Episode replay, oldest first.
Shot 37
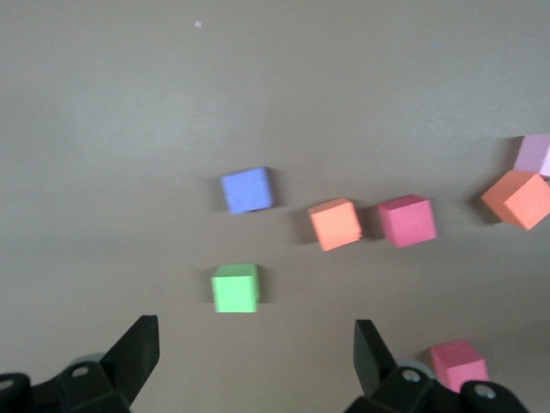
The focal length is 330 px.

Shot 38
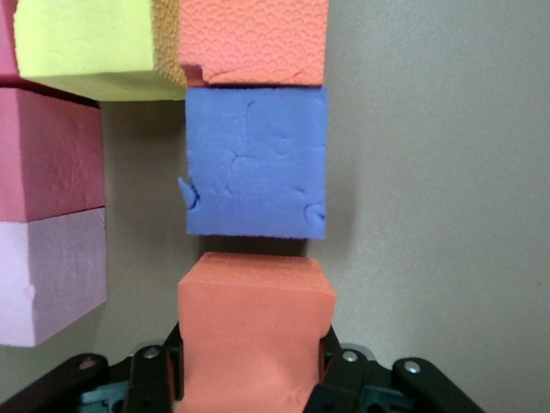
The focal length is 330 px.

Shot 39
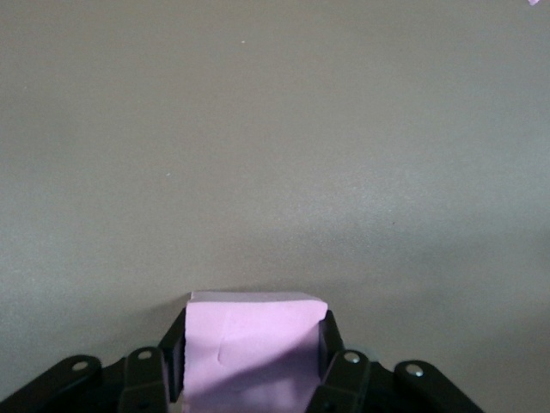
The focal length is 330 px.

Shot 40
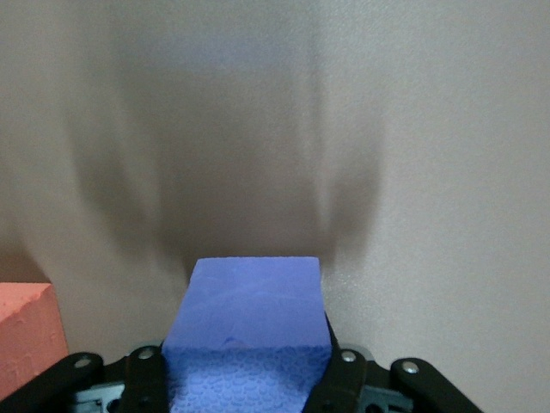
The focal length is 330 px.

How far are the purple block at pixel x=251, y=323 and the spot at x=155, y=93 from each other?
Approximately 4.2 in.
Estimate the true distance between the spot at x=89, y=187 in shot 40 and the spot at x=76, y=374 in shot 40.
Approximately 3.6 in.
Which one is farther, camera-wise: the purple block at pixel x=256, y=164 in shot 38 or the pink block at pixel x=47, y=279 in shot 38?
The pink block is further away.
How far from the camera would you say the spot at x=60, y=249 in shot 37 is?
I'd estimate 22.6 in.
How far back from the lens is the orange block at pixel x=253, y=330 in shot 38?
Its depth is about 4.9 in.
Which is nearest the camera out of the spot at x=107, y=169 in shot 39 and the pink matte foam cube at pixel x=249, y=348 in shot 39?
Looks like the pink matte foam cube at pixel x=249, y=348 in shot 39.
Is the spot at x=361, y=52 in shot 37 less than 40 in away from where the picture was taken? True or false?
true
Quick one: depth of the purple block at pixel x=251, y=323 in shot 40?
Around 4.7 in.
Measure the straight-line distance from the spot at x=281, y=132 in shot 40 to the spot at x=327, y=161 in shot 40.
Around 1.0 in.
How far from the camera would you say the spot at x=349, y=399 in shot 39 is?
3.4 in, roughly.
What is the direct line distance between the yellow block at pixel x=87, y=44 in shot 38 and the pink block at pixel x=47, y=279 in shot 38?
approx 4.4 in
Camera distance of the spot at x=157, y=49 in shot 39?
I'd say 8.0 in.
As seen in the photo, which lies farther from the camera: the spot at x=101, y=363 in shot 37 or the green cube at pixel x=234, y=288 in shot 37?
The green cube at pixel x=234, y=288 in shot 37 is farther.
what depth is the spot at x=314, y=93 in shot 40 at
5.7 in.
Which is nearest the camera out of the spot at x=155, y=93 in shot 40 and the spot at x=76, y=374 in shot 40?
The spot at x=76, y=374 in shot 40 is nearer.
